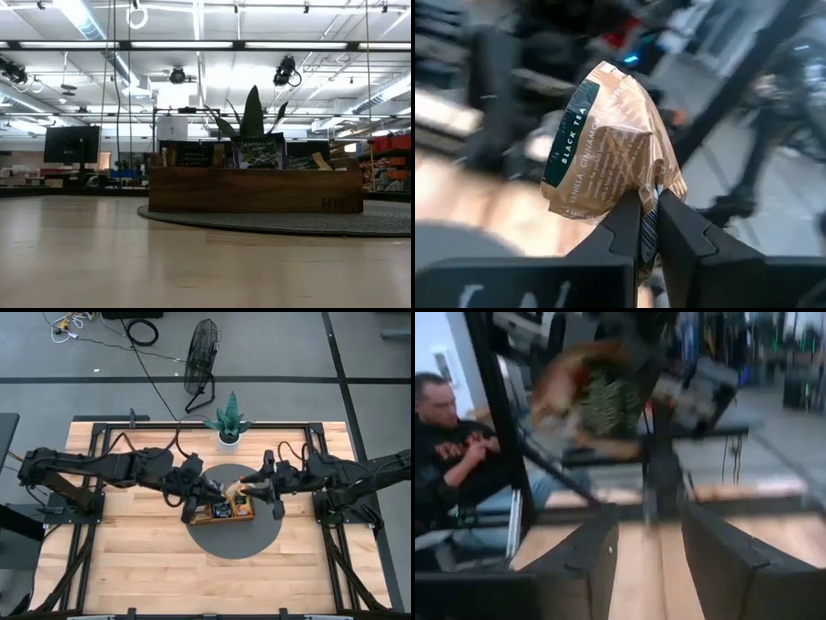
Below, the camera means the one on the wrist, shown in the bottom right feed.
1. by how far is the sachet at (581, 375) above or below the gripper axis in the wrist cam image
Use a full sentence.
Seen from the wrist camera, the sachet at (581, 375) sits off the gripper axis vertically, at 4.9 centimeters up.
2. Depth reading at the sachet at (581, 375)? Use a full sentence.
The sachet at (581, 375) appears at a camera distance of 15.9 centimeters.
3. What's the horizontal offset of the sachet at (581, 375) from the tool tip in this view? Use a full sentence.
The sideways correction needed to align the end effector with the sachet at (581, 375) is 3.6 centimeters to the left.
